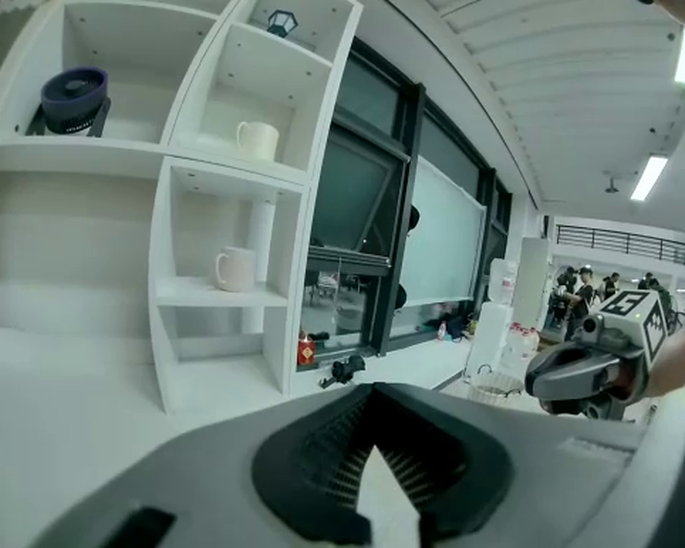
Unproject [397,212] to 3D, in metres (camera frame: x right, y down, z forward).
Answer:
(0.387, -0.448, 1.478)

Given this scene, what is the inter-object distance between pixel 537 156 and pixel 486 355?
9.147ft

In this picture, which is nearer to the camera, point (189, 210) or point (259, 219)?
point (189, 210)

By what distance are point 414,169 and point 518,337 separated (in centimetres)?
248.2

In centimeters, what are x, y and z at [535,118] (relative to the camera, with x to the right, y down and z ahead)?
(199.8, -171.9, 148.1)

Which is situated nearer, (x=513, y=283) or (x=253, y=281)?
(x=253, y=281)

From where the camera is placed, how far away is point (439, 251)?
1.988 m

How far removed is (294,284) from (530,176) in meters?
3.973

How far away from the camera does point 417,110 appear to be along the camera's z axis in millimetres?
1390

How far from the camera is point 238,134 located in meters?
0.383

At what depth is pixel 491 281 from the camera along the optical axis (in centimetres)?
198.1

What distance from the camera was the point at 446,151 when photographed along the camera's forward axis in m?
1.922

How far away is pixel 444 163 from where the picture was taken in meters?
1.917

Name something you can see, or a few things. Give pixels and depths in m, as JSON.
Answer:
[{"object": "cup", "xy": [235, 267], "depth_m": 0.444}]

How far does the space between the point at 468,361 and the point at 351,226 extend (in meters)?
1.910

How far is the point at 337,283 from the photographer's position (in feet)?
4.855

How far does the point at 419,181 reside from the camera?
1.673 m

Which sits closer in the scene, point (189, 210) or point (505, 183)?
point (189, 210)
